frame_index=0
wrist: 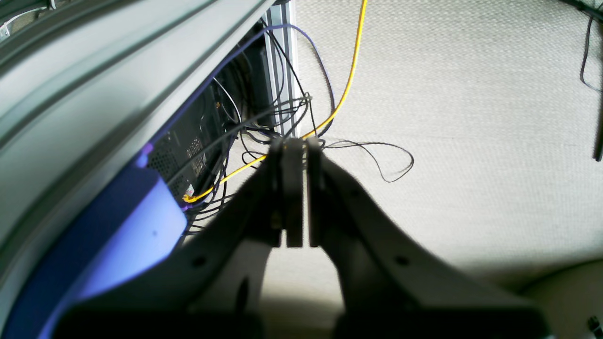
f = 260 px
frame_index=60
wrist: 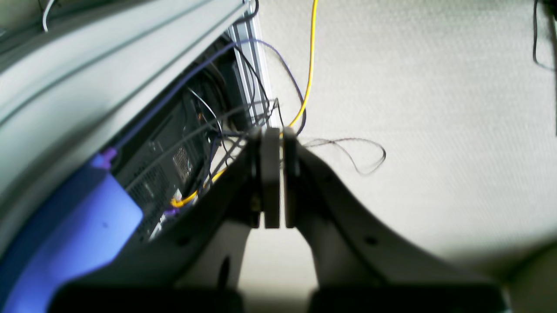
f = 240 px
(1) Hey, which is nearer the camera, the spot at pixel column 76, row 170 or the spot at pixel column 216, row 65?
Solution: The spot at pixel column 76, row 170.
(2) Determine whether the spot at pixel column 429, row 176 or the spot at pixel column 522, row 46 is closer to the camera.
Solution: The spot at pixel column 522, row 46.
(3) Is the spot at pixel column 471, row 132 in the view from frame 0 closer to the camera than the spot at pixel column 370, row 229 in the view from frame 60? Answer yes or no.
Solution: No.
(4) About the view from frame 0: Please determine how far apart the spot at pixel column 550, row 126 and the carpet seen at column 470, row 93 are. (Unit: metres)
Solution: 0.232m.
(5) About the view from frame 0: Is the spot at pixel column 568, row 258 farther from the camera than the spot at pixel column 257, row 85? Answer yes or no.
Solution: Yes.
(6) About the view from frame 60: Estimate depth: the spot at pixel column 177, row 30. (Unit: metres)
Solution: 0.249m.
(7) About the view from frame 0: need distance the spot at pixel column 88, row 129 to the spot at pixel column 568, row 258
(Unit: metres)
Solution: 1.445m.
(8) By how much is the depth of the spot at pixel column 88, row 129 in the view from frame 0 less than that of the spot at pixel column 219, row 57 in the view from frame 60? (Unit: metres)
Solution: 0.459m.
